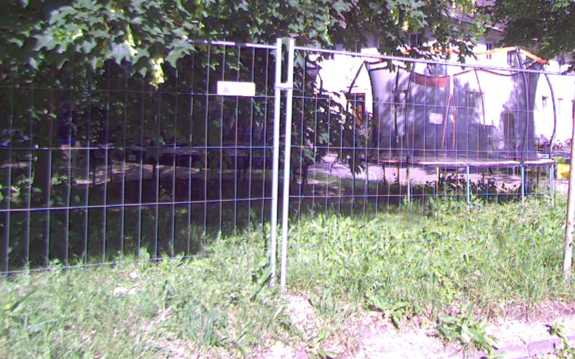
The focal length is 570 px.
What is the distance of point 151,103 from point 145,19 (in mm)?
2142

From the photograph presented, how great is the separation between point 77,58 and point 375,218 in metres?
5.21

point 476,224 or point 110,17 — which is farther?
point 476,224

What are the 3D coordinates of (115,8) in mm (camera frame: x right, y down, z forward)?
(-934, -902, 3160)

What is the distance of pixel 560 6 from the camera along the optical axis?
15925 mm

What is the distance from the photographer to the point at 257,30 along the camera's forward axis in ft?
14.2

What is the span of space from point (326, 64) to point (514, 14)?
21804 millimetres

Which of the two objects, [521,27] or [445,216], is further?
[521,27]

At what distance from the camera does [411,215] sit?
25.8 feet

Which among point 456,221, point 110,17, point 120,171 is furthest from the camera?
point 120,171

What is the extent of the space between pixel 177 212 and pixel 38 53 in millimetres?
5331

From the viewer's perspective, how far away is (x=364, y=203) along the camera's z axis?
9274 mm

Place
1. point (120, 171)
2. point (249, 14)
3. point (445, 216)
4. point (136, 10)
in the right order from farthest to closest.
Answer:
point (120, 171) > point (445, 216) > point (249, 14) > point (136, 10)

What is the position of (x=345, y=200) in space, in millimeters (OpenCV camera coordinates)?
(1025, 338, 9865)

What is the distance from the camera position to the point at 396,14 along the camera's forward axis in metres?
5.56

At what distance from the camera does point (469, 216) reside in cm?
771

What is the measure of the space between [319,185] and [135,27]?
30.2 feet

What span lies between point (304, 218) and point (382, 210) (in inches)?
60.4

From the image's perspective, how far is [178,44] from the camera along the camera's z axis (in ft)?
10.3

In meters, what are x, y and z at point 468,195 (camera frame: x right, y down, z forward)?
(2.89, 0.25, 8.85)

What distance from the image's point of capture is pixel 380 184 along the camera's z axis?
11.7 meters

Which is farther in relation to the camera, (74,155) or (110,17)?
(74,155)

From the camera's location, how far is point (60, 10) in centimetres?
303
